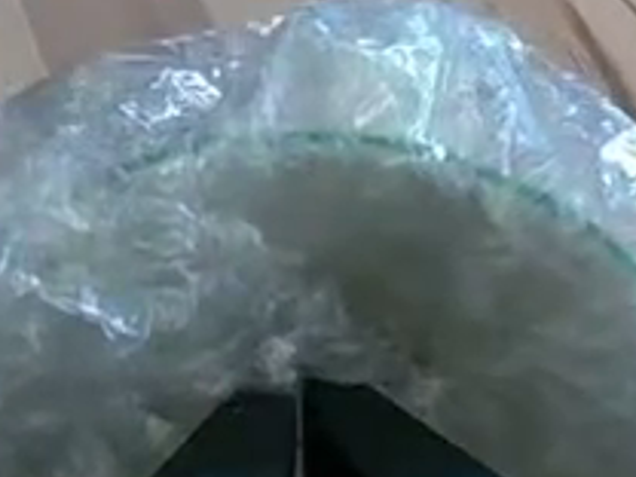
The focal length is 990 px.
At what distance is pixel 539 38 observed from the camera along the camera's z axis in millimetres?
256

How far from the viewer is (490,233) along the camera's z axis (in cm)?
10.4

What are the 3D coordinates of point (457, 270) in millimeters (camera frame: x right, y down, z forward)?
(14, 3, 106)

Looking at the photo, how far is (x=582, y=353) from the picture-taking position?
10.5 cm

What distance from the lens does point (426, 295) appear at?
108 mm

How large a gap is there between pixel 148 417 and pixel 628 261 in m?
0.05

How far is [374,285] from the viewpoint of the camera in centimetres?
10.8

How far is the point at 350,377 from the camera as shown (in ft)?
0.35

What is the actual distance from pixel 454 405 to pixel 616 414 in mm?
16

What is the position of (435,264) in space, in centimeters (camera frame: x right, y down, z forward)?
(1.2, 0.3, 10.6)

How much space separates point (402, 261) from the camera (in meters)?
0.11

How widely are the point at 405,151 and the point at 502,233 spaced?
0.51 inches

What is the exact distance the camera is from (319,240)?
10.7 centimetres

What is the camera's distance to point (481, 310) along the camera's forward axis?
10.7cm

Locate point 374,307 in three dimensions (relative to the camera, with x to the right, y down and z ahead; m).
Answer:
(0.006, 0.008, 0.110)
